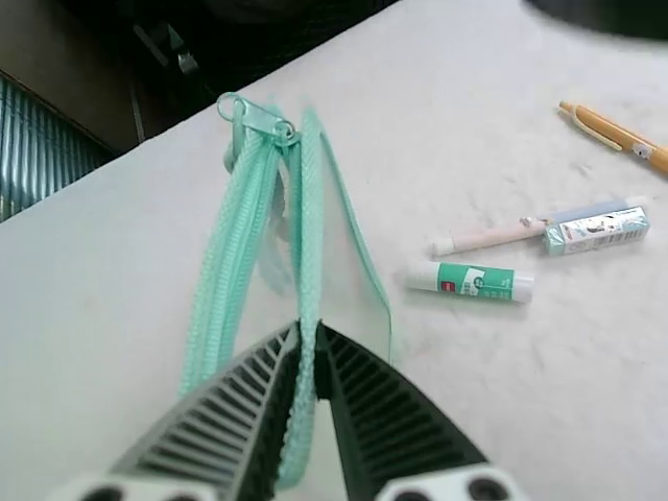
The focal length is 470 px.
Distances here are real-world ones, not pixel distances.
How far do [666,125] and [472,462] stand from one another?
32.8 cm

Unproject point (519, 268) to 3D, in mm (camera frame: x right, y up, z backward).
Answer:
(124, -15, -302)

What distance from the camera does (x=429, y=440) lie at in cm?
8.8

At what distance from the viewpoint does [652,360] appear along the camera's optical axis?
263mm

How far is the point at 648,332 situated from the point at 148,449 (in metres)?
0.282

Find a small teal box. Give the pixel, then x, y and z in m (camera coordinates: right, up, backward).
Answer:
[595, 229], at (0.166, 0.010, -0.291)

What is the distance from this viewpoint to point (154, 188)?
422 mm

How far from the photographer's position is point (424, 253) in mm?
326

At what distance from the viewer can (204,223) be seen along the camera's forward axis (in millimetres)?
394

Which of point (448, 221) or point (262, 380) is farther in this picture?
point (448, 221)

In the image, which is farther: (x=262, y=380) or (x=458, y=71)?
(x=458, y=71)

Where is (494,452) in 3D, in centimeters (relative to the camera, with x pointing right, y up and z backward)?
(9.6, -11.6, -26.8)

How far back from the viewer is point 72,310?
395mm

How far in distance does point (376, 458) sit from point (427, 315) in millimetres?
229

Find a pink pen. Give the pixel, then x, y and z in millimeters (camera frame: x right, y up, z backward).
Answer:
[485, 239], at (106, 4, -312)

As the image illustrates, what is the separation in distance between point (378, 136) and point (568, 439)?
23.9 centimetres

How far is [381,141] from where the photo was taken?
0.368m

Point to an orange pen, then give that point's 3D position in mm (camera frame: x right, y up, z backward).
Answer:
(617, 136), at (196, 73, -318)

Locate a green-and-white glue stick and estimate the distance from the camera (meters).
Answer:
[470,281], 0.298 meters

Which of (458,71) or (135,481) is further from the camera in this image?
(458,71)

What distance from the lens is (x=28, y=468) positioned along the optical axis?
35.2 cm
